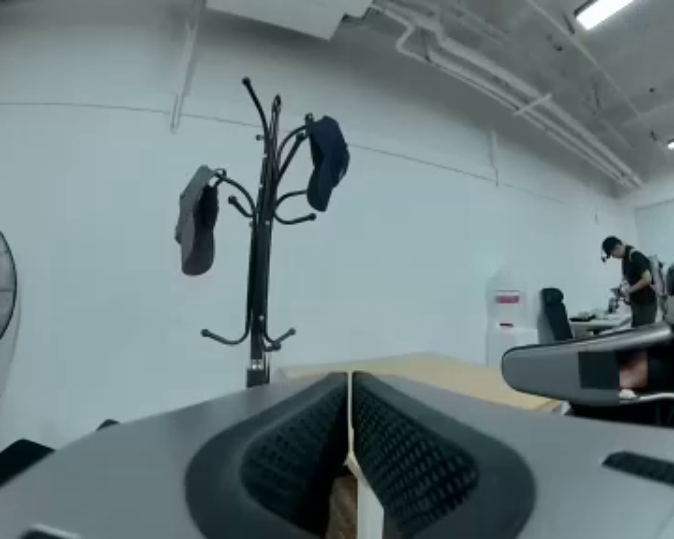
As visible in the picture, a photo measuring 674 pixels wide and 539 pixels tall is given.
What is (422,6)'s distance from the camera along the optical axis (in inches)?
58.44

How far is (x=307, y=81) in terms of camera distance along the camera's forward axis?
175.8 cm

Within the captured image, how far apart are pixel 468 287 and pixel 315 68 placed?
6.917 ft

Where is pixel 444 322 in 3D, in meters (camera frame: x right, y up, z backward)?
(0.812, -0.417, -2.067)

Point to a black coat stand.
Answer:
[261,253]

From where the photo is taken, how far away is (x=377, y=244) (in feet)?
6.19

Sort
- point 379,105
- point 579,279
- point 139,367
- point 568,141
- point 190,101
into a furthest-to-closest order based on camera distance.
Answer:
point 579,279 → point 568,141 → point 379,105 → point 190,101 → point 139,367

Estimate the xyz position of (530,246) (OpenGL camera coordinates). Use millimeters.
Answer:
(2022, 206, -2591)

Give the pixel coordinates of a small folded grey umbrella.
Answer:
(195, 221)

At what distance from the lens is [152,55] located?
4.381 feet

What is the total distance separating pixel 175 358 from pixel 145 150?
1151 mm

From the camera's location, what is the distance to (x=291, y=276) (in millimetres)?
1648

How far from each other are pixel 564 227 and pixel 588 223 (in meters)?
0.95

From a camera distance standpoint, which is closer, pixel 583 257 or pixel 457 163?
pixel 457 163

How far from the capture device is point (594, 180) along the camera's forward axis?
363.8cm

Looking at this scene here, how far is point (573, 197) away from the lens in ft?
10.46

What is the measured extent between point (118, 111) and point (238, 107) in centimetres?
73.5

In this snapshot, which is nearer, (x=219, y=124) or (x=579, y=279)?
(x=219, y=124)

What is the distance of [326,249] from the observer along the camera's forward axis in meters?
1.75
